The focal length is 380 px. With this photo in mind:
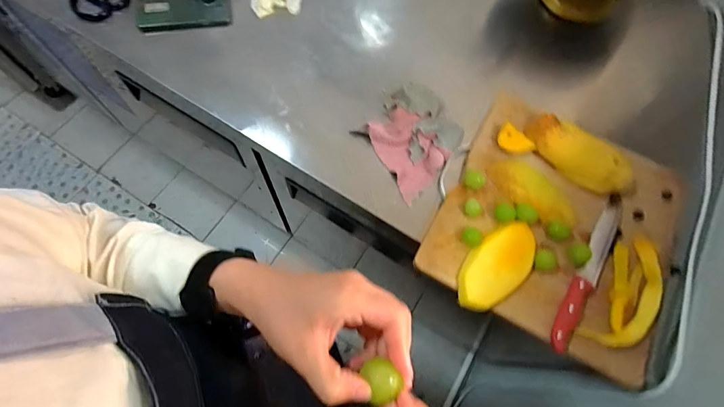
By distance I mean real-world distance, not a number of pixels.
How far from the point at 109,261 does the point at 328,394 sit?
0.678 feet

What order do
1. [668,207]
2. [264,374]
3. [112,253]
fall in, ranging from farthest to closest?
[668,207], [264,374], [112,253]

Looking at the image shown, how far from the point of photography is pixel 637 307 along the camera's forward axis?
524 millimetres

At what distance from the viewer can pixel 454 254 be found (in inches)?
21.64

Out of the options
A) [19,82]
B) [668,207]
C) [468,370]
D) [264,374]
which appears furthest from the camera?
[19,82]

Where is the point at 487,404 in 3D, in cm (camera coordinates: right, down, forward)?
(32.1, 51.6, 96.4)

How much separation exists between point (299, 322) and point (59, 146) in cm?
163.6

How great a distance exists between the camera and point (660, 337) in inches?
21.57

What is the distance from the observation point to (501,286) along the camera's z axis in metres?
0.514

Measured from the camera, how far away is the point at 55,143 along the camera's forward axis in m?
1.425

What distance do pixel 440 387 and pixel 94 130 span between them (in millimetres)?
1564

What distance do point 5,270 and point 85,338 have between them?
0.055 m

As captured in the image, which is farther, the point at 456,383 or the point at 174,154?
the point at 174,154

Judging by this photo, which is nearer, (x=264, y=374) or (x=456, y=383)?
(x=264, y=374)

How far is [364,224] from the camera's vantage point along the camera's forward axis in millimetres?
686

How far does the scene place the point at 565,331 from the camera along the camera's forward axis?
503mm

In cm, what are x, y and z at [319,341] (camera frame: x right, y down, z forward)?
(-2.8, 9.1, 24.7)

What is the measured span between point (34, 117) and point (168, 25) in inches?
45.30

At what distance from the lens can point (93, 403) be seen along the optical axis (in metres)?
0.192

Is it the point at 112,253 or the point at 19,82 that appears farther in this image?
the point at 19,82

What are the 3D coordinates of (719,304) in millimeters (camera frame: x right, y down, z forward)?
(487, 138, 512)

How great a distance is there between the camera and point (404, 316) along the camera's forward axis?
250 mm

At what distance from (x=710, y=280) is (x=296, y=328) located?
1.978ft
